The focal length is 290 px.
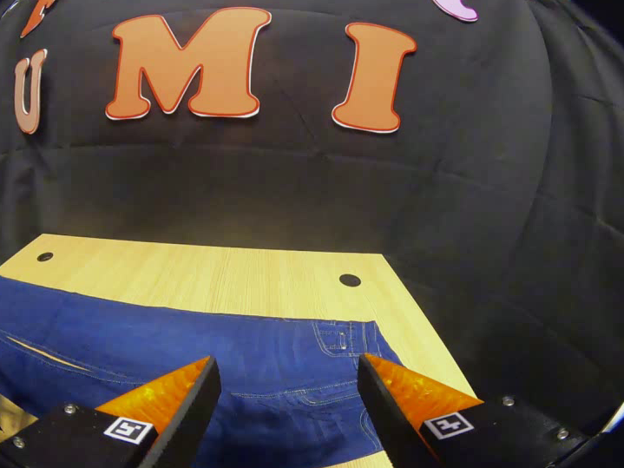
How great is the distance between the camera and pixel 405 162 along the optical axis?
24.45 inches

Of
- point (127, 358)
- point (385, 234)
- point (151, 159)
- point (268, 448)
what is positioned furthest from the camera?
point (385, 234)

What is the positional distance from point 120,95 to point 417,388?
2.369ft

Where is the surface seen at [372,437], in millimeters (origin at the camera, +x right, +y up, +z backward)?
(87, -287, -257)

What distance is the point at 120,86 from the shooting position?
16.83 inches

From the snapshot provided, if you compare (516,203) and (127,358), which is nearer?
(127,358)

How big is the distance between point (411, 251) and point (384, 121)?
0.40 metres

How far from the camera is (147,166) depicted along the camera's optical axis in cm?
54.9

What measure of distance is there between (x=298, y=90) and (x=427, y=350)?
618mm

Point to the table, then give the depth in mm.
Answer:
[210,272], 589 mm

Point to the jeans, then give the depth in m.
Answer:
(245, 364), 0.363 m

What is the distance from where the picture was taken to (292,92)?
1.676ft

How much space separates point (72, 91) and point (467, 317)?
1333 millimetres

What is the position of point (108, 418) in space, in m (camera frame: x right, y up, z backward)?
(-0.068, -0.074, -0.056)

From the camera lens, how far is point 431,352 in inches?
16.58

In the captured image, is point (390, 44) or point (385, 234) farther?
point (385, 234)

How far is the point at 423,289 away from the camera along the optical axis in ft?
2.65

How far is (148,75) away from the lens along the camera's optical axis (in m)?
0.43

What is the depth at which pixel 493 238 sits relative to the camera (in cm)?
68.2
